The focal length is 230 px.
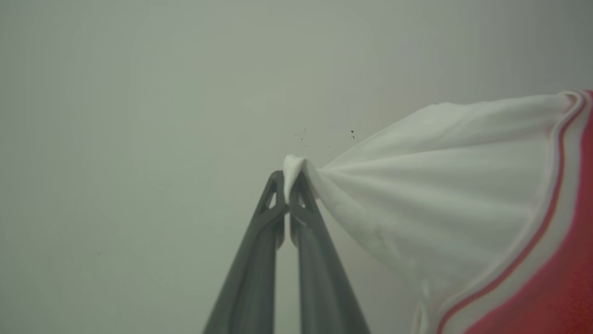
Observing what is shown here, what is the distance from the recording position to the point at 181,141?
12.88 inches

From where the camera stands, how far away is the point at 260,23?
0.334 meters

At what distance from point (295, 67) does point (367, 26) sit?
12.4cm

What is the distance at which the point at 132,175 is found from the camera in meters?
0.322

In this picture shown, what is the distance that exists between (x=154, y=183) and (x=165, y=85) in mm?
141

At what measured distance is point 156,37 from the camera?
32.6cm

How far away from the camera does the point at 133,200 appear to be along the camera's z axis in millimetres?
321

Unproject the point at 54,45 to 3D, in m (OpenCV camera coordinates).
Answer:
(-0.367, -0.185, 0.325)

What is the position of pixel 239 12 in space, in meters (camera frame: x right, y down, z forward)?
(-0.084, -0.225, 0.330)

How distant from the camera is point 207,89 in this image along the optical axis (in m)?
0.329

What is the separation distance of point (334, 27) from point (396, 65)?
0.108 meters

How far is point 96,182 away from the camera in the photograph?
320mm

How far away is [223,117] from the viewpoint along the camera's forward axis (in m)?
0.331

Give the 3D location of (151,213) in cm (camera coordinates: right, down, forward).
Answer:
(-20.2, 6.5, 32.3)

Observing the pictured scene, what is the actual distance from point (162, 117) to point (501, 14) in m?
0.513

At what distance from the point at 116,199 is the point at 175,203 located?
0.083 metres

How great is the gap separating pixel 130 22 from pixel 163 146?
7.45 inches

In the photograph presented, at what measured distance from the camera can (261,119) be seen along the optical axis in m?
0.336
